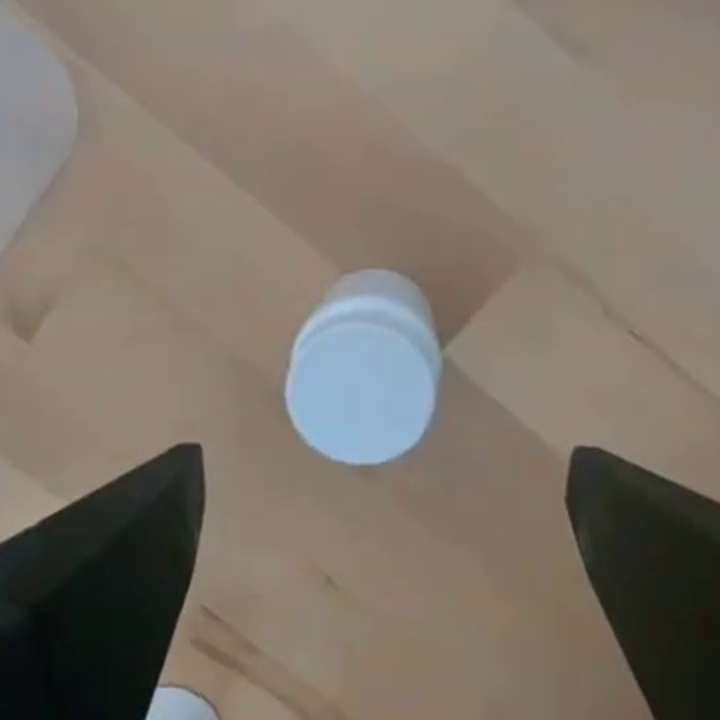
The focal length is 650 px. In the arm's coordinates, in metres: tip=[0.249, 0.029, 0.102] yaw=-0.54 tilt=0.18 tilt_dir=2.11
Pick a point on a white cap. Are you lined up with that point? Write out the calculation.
White cap: at (365, 375)
Spot straight below the gripper: (400, 379)
Error right in the picture ≈ -0.009 m
Error up in the picture ≈ 0.001 m
Picture right, in the arm's axes = (cos(yaw), sin(yaw)) = (cos(-0.54), sin(-0.54)) = (0.858, -0.514)
Picture up, in the arm's axes = (-sin(yaw), cos(yaw)) = (0.514, 0.858)
Move = error right × picture right + error up × picture up = -0.009 × (0.858, -0.514) + 0.001 × (0.514, 0.858) = (-0.007, 0.005) m
New position = tip + move = (0.249, 0.029) + (-0.007, 0.005) = (0.242, 0.034) m
Length of the move = √((-0.007)² + 0.005²) = 0.009 m
Lined up (within 0.02 m)? 0.009 < 0.02, so yes
